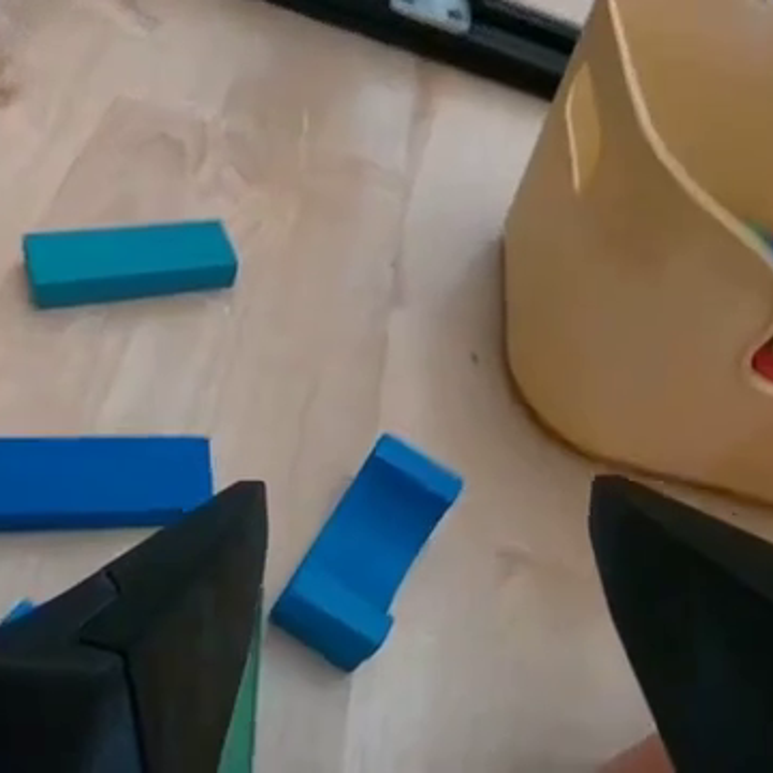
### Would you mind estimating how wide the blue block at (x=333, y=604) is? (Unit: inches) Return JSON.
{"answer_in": 1.1}

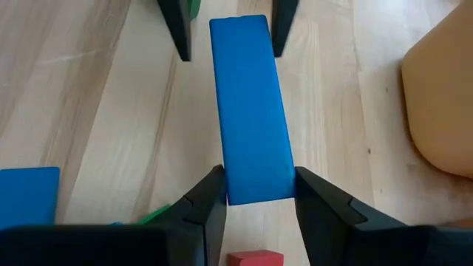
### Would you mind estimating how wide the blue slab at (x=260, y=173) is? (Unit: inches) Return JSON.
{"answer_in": 1.1}

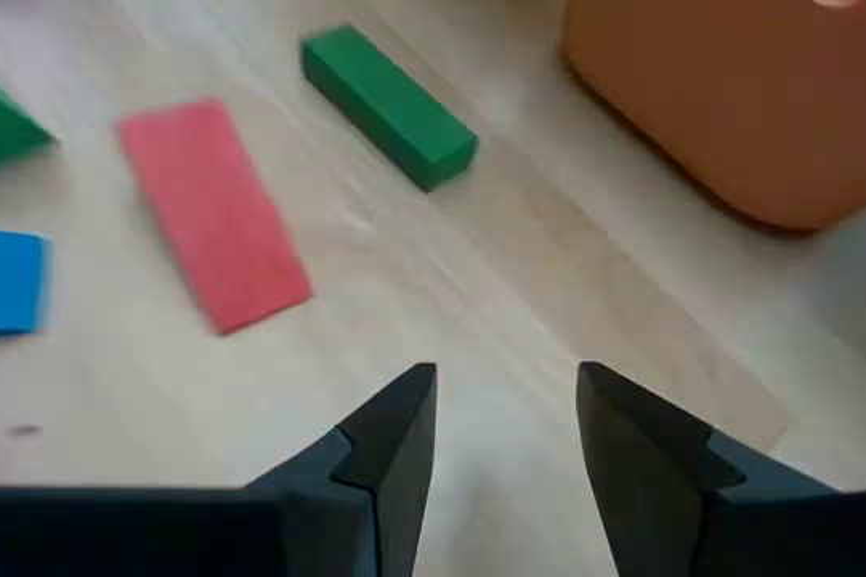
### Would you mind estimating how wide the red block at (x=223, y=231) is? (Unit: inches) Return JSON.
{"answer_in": 1.1}

